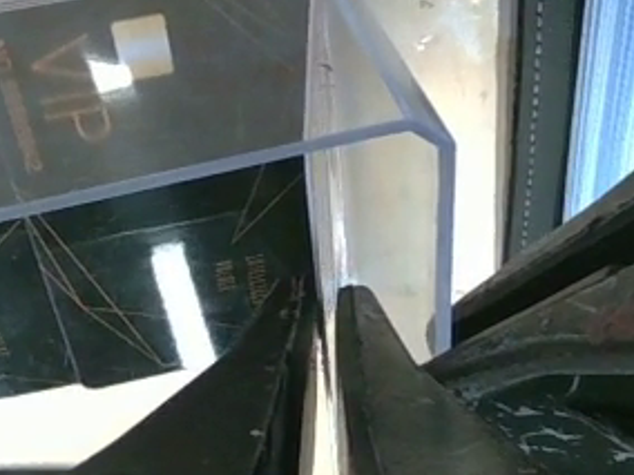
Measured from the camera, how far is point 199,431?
0.09m

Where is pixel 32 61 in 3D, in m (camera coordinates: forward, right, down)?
(0.160, -0.048, -0.030)

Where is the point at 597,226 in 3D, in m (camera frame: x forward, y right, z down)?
(0.119, 0.035, -0.001)

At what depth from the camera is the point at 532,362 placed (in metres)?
0.11

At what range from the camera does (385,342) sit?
0.12 metres

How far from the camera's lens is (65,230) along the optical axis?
182 millimetres

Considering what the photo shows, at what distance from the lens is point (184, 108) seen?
0.17m

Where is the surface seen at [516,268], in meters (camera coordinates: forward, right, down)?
(0.133, 0.027, 0.004)

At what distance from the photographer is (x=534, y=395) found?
112 mm

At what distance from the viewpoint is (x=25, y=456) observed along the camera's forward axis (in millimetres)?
225

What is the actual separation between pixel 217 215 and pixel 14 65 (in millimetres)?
45

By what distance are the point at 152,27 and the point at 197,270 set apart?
0.05 meters

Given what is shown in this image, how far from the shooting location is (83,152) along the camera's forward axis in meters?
0.17

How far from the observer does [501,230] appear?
21.5 centimetres
